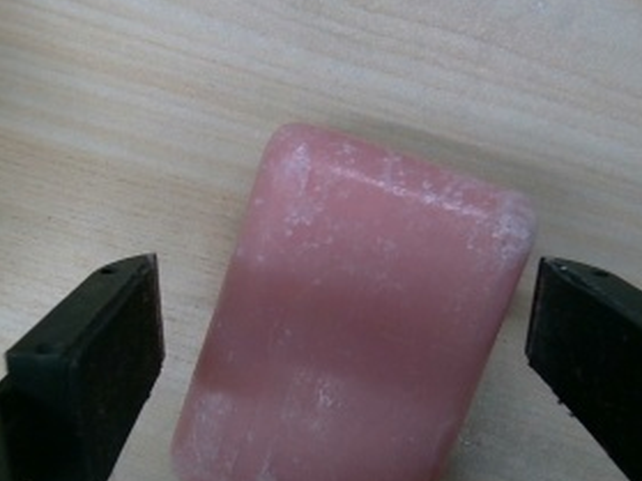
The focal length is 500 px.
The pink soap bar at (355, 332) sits 9.1 cm from the camera.
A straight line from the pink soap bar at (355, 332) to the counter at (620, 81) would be 8.2 cm long.
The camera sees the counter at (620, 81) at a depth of 11.3 cm.
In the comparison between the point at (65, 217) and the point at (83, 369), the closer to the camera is the point at (83, 369).
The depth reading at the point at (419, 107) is 11.7 cm.
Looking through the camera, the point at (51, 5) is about 12.2 cm away.
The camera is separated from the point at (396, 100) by 11.7 cm.
